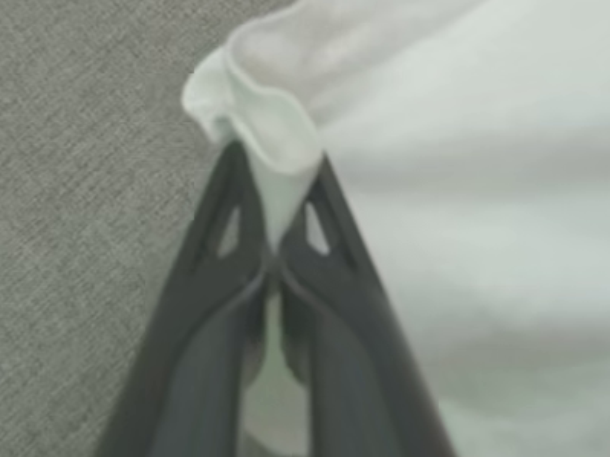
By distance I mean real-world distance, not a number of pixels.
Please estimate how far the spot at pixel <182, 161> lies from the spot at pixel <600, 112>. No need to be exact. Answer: Measured in 3D, the distance from the spot at pixel <182, 161> to the spot at pixel <600, 112> is 4 inches.
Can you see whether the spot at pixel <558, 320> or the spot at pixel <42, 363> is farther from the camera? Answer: Depth comparison of the spot at pixel <558, 320> and the spot at pixel <42, 363>: the farther is the spot at pixel <42, 363>.
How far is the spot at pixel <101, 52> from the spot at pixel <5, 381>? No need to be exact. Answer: A string stretched from the spot at pixel <101, 52> to the spot at pixel <5, 381> would measure 3 inches.
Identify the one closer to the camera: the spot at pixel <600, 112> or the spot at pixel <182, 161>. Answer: Measured from the camera, the closer of the spot at pixel <600, 112> and the spot at pixel <182, 161> is the spot at pixel <600, 112>.
